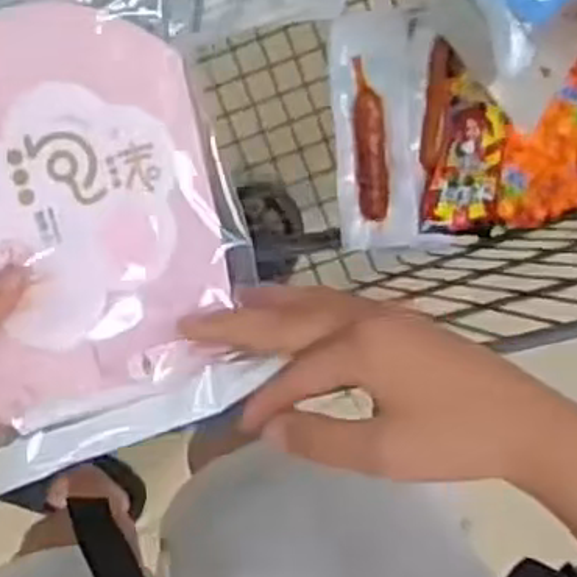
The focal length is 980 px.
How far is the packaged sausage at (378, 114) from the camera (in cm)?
81.4
